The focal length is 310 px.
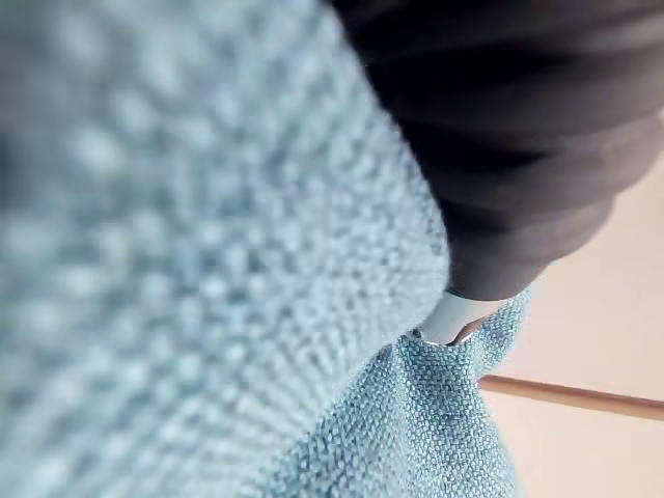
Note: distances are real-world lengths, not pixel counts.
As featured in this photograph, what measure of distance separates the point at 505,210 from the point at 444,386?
6.7 centimetres

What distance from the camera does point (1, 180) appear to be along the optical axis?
4.4 cm

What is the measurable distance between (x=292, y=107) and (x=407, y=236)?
3.7 cm

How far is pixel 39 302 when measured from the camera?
0.137 ft

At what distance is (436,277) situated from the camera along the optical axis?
83 mm

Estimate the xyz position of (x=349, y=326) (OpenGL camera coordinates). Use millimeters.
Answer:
(2, -15, -68)

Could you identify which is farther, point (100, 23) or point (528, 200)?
point (528, 200)

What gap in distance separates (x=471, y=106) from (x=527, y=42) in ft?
0.098

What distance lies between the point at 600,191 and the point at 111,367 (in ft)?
0.312

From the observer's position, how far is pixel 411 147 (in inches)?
3.09

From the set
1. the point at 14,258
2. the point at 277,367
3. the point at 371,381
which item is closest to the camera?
the point at 14,258

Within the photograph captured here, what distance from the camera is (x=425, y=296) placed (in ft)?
0.277

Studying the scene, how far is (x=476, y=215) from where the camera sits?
0.249 feet

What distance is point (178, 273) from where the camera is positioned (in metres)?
0.049

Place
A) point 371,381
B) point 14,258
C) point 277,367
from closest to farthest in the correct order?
1. point 14,258
2. point 277,367
3. point 371,381

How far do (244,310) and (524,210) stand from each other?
6.1 centimetres

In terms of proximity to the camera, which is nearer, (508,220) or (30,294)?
(30,294)

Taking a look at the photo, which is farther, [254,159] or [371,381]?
[371,381]

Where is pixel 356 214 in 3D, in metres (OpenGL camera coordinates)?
(0.003, 0.009, -0.061)

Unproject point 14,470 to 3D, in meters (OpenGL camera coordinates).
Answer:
(-0.053, -0.034, -0.049)

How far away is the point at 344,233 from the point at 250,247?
0.059 feet

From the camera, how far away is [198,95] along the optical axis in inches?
1.77

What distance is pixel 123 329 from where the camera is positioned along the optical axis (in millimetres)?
46
